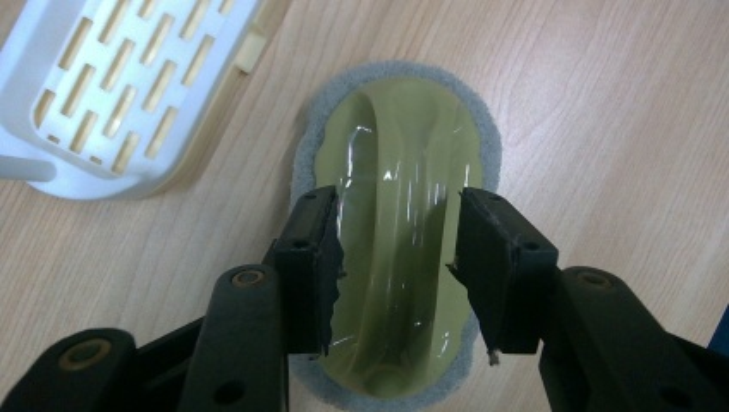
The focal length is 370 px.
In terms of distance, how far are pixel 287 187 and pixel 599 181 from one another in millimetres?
138

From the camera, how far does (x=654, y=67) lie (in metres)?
0.166

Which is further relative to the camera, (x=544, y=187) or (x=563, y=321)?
(x=544, y=187)

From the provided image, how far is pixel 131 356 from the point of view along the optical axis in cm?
5.8

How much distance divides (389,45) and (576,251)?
0.123m

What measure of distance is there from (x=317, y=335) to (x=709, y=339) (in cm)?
19.3

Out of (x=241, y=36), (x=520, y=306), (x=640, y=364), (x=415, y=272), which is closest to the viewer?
(x=640, y=364)

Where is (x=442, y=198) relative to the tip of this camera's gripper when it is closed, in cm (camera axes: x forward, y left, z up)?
(1.1, -1.6, 1.0)

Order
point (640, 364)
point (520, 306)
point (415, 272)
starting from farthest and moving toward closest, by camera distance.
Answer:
point (415, 272) > point (520, 306) > point (640, 364)

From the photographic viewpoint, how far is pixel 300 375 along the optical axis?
0.453 feet

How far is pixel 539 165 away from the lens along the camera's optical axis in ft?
0.541

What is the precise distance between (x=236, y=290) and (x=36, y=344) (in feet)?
0.511

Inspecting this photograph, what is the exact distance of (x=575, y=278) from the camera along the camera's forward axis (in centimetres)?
7.0

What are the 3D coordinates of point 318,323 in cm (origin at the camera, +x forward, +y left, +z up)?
(7.8, 1.0, -2.5)

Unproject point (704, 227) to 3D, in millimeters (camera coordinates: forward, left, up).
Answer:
(169, -155, -10)

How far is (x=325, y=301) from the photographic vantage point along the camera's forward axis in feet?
0.275

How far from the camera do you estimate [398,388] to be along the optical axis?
127 mm

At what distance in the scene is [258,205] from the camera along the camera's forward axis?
0.530 ft

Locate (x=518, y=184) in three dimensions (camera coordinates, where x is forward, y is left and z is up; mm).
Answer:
(165, -68, 10)

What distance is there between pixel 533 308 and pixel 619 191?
125 millimetres

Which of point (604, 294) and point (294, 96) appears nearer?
point (604, 294)

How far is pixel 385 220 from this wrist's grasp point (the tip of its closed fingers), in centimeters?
0.9

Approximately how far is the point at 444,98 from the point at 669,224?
127 millimetres

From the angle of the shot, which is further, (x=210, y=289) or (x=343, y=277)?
(x=210, y=289)

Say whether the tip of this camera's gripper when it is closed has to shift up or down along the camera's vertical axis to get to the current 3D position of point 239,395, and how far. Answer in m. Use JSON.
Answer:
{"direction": "down", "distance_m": 0.018}

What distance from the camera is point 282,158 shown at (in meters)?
0.161

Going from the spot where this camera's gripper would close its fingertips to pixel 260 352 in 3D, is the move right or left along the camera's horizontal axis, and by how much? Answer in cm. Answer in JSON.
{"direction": "left", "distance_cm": 2.5}
